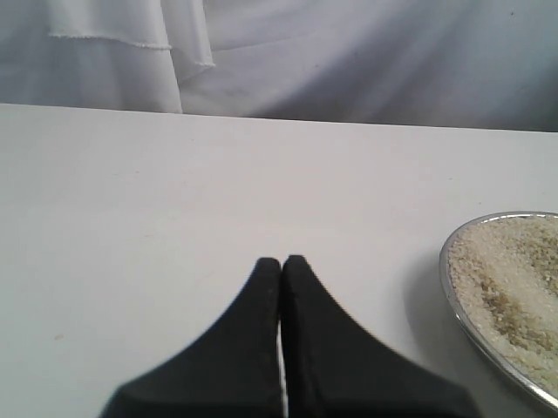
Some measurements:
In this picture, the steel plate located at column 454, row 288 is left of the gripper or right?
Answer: Right
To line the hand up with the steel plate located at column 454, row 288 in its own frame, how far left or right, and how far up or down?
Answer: 13 cm to the right, then 10 cm down
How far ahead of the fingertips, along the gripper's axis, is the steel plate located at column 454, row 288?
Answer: 16 cm
